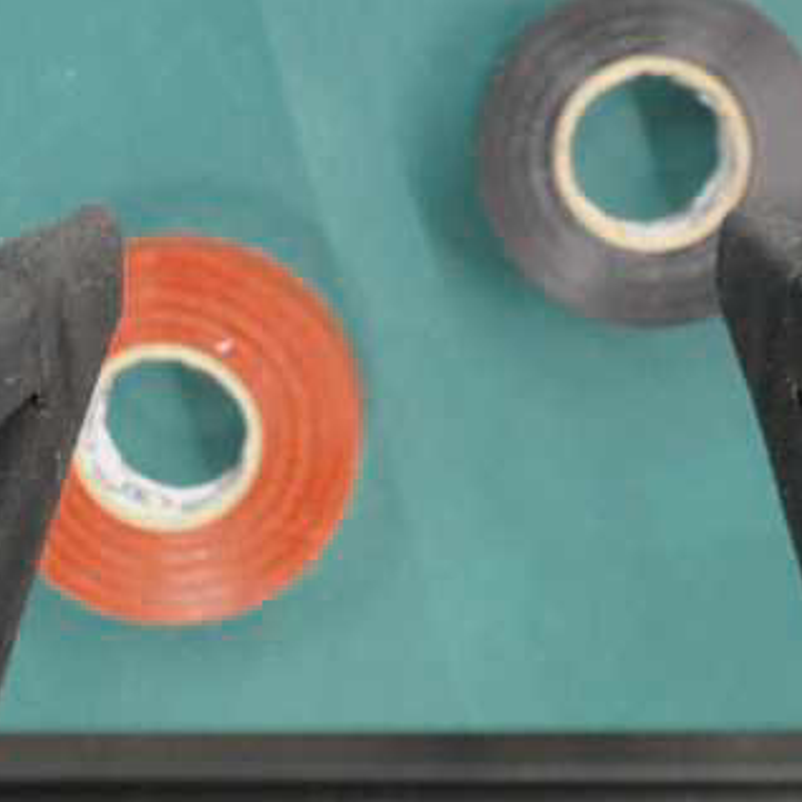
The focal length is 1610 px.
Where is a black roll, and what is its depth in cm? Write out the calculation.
Location: (616, 271)
Edges: (521, 269), (774, 22)
Size in the image = sqrt((774 - 521)^2 + (269 - 22)^2) = 354 px
Actual size: about 6.7 cm
Depth = focal length * actual size / size in the image = 1610 * 6.7 / 354 = 30.5 cm
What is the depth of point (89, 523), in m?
0.31
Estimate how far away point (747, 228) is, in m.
0.16
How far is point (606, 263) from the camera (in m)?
0.31
